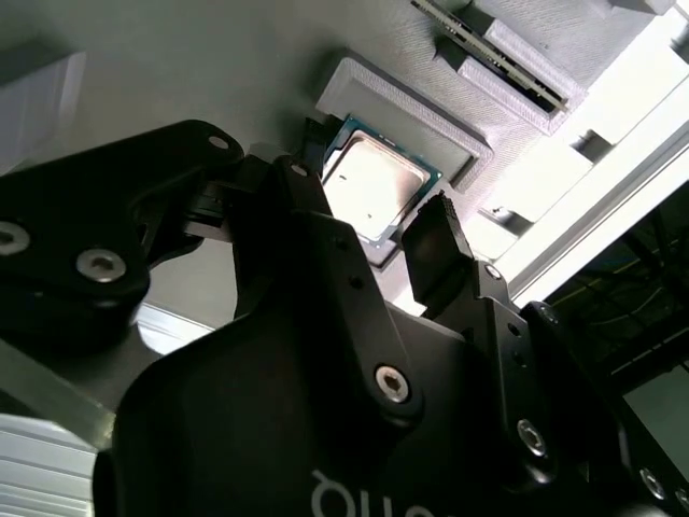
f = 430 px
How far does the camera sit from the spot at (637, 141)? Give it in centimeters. 15.6
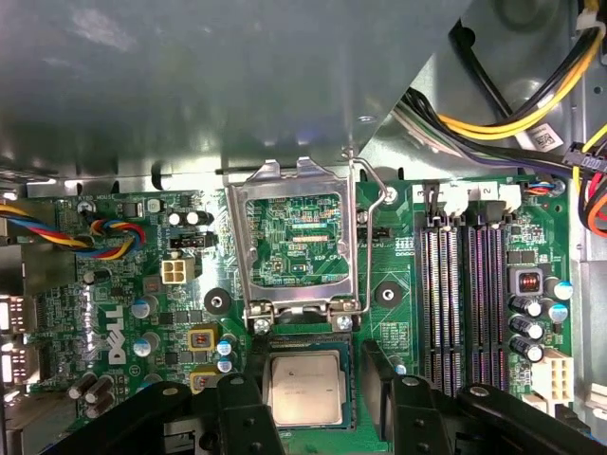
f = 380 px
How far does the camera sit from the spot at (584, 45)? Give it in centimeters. 11.2
